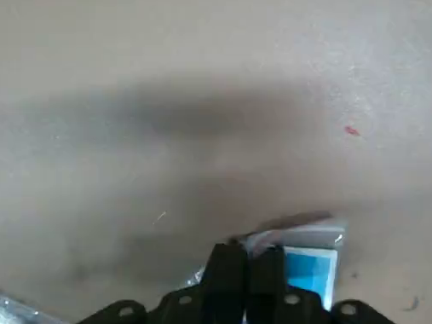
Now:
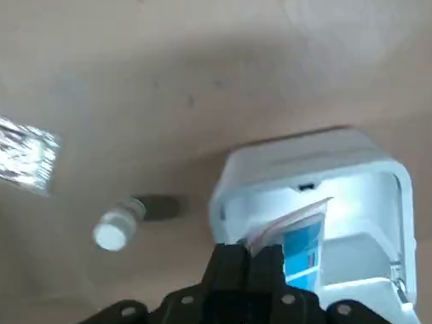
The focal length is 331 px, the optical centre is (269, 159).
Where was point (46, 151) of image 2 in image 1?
out of view
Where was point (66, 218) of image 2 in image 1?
out of view
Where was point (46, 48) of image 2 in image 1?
[142, 186]
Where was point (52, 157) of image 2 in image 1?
out of view
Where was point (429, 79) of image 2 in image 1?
out of view
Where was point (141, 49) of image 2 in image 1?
[324, 192]
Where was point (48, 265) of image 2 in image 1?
out of view
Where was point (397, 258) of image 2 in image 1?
out of view
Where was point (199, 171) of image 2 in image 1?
out of view
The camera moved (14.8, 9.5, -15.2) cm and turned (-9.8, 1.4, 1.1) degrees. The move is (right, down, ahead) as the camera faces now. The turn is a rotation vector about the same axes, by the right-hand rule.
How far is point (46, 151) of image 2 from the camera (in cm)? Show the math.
Same point in image 1: out of view, so can't triangulate
Estimated depth: about 35.1 cm
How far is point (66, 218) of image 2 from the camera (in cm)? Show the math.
Same point in image 1: out of view, so can't triangulate
Estimated depth: about 37.7 cm
